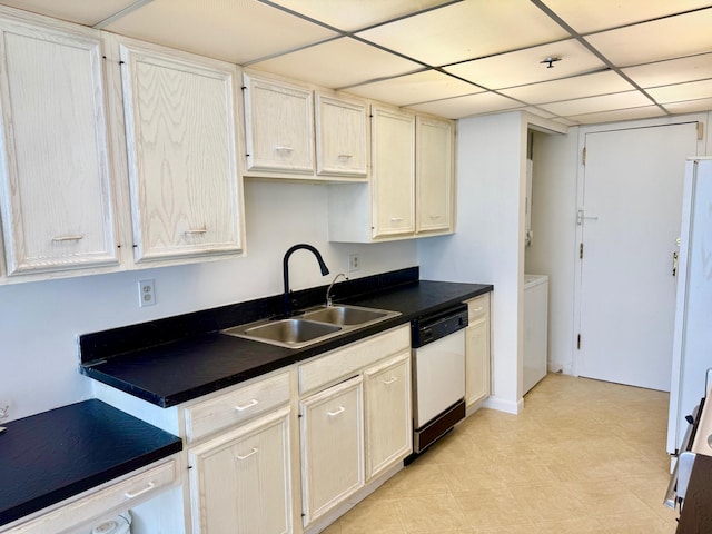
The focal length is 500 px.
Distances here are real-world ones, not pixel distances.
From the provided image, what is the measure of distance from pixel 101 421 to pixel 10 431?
277 millimetres

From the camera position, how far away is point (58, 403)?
6.09ft

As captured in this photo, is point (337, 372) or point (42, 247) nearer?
point (42, 247)

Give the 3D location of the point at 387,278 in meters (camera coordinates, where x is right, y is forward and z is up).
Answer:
(0.23, 3.56, -0.08)

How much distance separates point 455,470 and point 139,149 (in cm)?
232

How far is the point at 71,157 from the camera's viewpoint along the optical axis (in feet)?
5.26

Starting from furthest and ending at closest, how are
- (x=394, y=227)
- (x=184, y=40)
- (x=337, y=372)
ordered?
(x=394, y=227)
(x=337, y=372)
(x=184, y=40)

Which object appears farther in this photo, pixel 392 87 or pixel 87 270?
pixel 392 87

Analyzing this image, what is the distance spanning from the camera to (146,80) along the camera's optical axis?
69.9 inches

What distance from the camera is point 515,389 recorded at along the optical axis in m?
3.53

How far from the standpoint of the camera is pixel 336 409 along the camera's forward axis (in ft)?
7.39

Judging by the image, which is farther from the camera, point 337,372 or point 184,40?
point 337,372

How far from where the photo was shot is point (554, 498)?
8.34 feet

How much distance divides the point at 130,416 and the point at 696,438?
174 centimetres

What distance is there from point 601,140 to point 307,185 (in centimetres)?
256

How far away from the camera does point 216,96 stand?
2.00 metres

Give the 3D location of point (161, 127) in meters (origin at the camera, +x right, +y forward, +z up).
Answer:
(-0.72, 1.83, 0.51)

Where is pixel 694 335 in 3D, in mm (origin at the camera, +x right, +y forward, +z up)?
(1813, 2660, -366)

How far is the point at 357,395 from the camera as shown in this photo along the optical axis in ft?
7.79

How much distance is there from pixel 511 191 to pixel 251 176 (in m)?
1.93

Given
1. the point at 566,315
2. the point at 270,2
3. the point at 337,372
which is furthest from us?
the point at 566,315

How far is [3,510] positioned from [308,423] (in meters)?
1.12

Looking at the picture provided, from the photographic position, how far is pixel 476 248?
11.8ft
